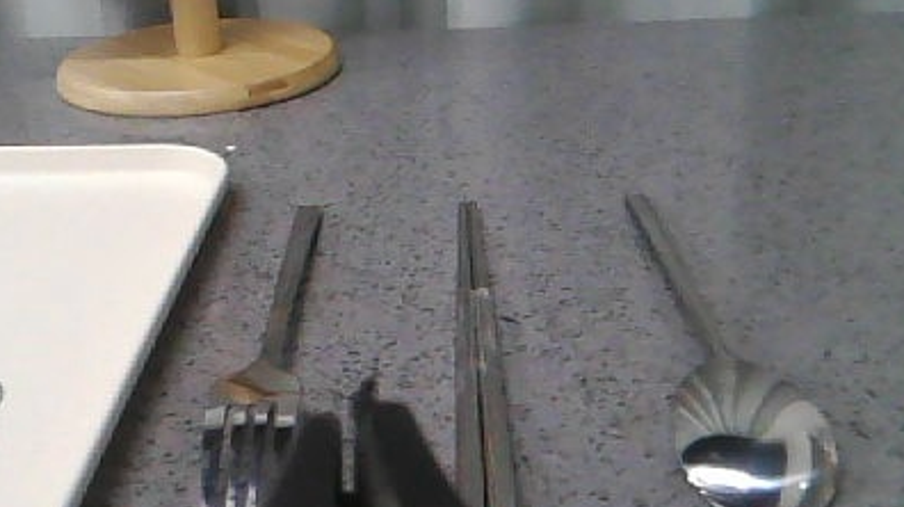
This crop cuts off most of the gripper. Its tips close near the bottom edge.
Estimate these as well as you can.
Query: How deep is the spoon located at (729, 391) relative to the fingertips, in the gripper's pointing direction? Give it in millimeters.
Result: About 162mm, forward only.
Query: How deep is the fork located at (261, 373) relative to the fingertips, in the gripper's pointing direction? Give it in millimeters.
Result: About 159mm, forward only.
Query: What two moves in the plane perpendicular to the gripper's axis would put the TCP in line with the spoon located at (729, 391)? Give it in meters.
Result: You'd move 0.099m right and 0.084m down.
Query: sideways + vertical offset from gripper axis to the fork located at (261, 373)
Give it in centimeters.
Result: It's 2.3cm left and 7.8cm down.
